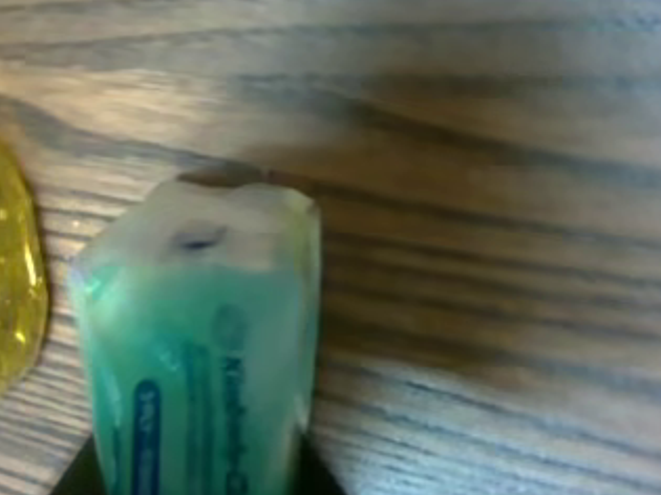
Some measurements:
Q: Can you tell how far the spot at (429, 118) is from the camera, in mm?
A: approx. 106 millimetres
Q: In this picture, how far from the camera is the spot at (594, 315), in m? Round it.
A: approx. 0.11 metres
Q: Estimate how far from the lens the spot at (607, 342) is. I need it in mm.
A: approx. 109 millimetres
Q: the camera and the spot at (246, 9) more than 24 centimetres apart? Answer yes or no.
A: no
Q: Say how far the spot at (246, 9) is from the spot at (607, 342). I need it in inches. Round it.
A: approx. 3 inches
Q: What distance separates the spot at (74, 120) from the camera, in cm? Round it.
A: approx. 12 centimetres
